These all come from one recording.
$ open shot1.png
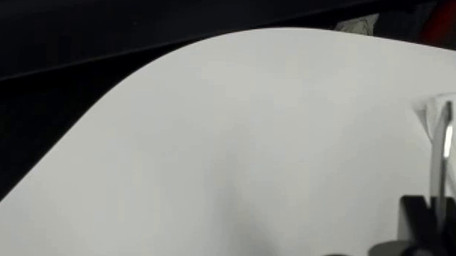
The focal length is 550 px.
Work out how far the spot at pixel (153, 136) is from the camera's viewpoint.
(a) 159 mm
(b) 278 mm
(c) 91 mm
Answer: (b)
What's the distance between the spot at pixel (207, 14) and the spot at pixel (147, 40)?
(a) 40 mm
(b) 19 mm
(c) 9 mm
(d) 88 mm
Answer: (a)
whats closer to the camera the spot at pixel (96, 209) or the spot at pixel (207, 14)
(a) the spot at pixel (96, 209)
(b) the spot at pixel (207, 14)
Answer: (a)
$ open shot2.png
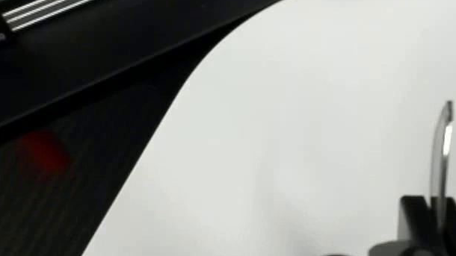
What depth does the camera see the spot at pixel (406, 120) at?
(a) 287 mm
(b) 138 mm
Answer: (a)
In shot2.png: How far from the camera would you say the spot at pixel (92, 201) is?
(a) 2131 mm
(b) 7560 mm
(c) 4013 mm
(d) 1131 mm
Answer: (d)
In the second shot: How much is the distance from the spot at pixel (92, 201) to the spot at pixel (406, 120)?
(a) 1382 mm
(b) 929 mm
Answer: (b)
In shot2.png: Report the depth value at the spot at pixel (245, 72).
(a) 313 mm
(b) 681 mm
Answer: (a)
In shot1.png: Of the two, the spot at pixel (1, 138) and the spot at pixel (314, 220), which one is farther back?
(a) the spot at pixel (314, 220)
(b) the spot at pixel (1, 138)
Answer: (b)
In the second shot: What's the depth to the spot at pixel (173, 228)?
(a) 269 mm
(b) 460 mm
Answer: (a)
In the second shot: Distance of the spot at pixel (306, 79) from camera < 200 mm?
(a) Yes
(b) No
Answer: (b)
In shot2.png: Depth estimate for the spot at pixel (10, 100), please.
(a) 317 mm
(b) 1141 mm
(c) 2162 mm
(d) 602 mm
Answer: (a)
